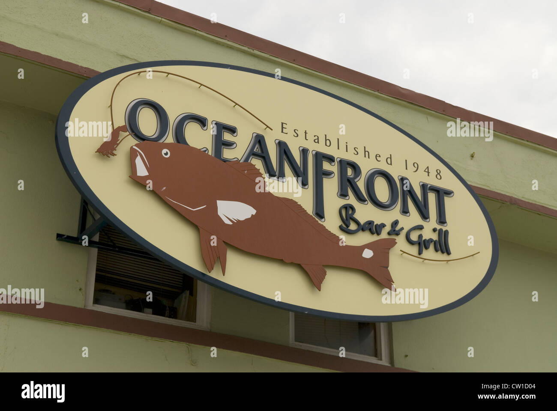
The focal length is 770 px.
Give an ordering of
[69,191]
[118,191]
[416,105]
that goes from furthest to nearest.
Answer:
1. [416,105]
2. [69,191]
3. [118,191]

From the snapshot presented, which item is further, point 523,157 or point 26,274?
point 523,157

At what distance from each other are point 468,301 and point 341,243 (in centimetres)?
152

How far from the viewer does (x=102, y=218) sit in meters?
6.04

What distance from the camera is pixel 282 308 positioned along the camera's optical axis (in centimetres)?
606

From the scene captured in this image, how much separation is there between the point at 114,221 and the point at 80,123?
87 centimetres

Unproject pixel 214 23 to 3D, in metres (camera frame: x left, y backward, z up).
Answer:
(0.64, -7.80, 1.84)

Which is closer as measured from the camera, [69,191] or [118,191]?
[118,191]

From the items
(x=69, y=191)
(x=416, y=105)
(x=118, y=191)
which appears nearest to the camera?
(x=118, y=191)

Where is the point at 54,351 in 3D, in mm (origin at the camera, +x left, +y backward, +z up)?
(1721, -5945, -1122)

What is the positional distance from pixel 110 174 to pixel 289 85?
7.80 feet

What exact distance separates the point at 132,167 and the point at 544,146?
19.3 ft

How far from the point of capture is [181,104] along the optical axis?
6.65m

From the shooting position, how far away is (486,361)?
8.30m

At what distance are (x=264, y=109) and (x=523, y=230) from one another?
3.91 m

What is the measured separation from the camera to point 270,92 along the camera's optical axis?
24.0 ft

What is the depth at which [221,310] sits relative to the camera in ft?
22.8

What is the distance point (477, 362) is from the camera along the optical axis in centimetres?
824

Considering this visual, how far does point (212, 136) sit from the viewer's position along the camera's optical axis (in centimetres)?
664

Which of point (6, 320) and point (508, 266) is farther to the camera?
point (508, 266)

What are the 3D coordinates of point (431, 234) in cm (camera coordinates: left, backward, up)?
(-148, -750, -28)

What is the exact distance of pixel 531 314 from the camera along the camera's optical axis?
8.95 metres

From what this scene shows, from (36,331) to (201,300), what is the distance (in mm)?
1565
